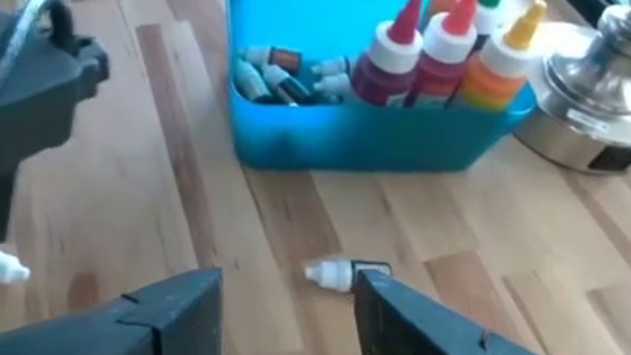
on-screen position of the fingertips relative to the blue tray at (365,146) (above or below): Below.
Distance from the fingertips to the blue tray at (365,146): 0.225 m.
